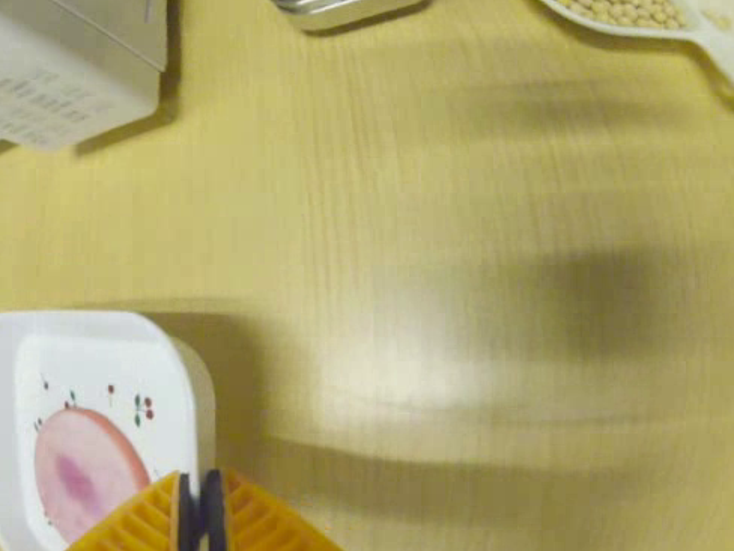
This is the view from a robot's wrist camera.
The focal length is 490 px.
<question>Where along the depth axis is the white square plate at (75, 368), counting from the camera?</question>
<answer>18.1 centimeters</answer>
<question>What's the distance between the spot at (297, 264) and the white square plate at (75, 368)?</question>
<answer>11.2 centimeters</answer>
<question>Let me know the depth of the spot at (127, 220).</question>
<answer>21.4 centimeters</answer>
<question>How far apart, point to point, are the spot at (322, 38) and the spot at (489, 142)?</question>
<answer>9.5 centimeters</answer>
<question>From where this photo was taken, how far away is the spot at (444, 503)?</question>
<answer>16.5 centimeters</answer>
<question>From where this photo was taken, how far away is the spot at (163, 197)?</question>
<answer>21.0 centimeters</answer>
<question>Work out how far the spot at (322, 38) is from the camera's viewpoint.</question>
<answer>20.5 centimeters</answer>
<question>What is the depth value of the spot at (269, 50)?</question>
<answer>20.9 centimeters</answer>
